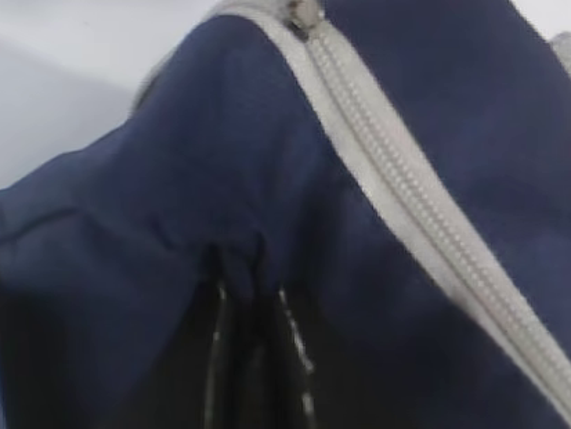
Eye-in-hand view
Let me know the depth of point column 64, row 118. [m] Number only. 0.323
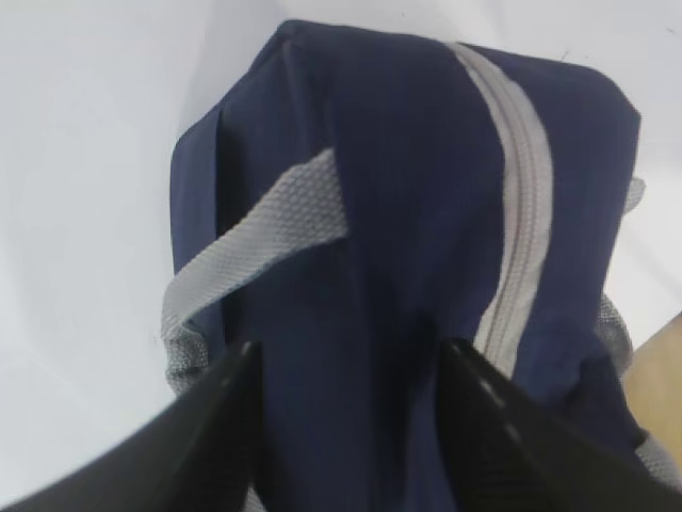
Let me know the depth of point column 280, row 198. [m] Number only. 0.113
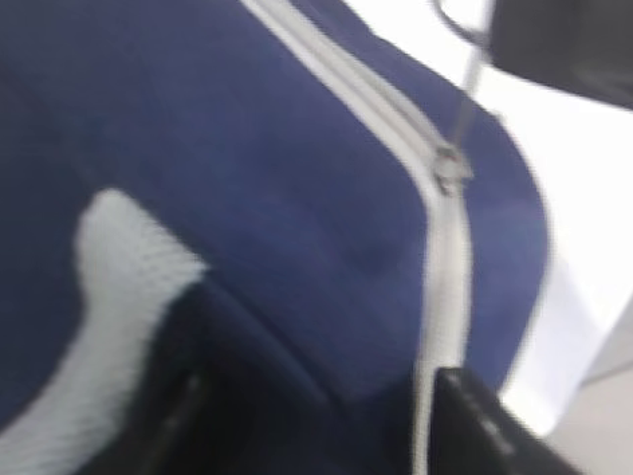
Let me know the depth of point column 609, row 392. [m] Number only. 1.004
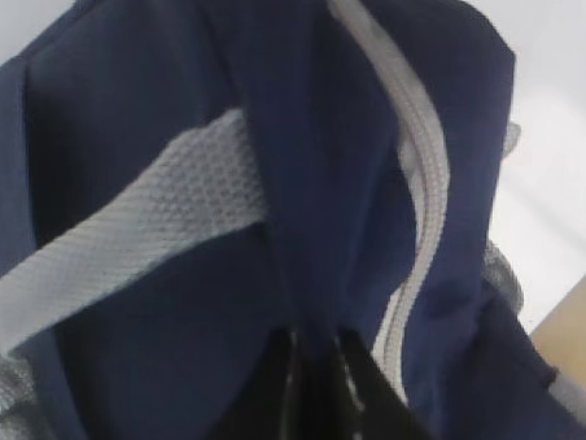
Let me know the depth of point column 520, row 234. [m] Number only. 0.404
